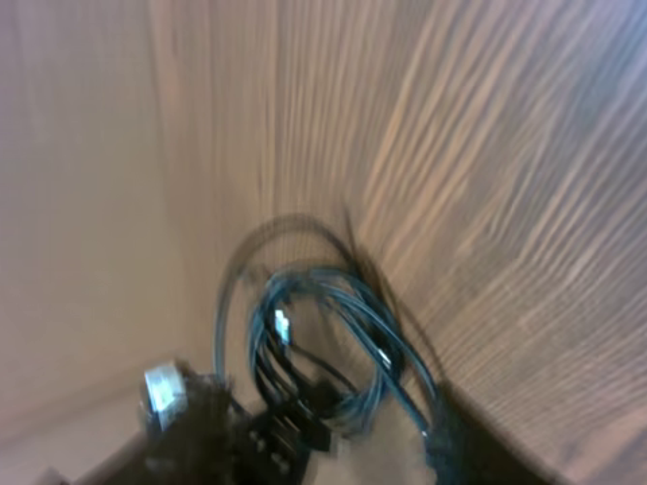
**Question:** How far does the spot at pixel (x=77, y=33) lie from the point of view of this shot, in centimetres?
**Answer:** 45.8cm

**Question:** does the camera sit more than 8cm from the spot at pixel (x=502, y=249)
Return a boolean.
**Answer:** true

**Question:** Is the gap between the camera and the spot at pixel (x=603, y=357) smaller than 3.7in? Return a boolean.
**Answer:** false

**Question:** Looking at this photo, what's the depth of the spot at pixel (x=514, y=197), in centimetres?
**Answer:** 17.8cm

